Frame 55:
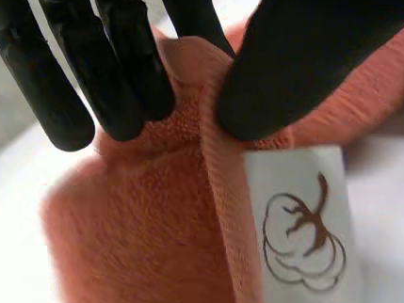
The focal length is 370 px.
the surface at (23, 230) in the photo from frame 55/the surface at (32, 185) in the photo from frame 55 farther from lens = the surface at (32, 185) in the photo from frame 55
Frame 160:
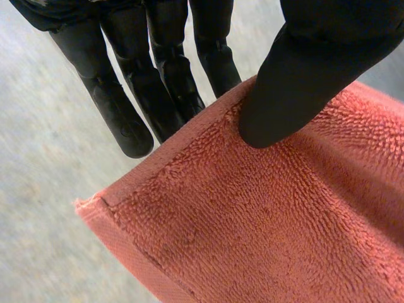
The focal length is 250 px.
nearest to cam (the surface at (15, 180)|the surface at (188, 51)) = the surface at (15, 180)
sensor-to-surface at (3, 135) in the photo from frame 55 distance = 21.3 inches
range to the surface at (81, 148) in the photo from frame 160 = 23.6 inches
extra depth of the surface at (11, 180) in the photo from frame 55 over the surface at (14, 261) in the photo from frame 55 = 5.8 inches
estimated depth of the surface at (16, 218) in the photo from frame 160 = 20.9 inches
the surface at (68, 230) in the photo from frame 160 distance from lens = 22.2 inches
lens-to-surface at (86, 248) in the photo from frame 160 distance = 22.6 inches
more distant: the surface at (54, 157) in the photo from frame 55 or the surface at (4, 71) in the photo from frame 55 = the surface at (4, 71) in the photo from frame 55
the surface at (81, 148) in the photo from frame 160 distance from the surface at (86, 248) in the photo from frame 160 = 9.3 inches
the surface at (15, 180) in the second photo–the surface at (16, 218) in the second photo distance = 3.2 inches
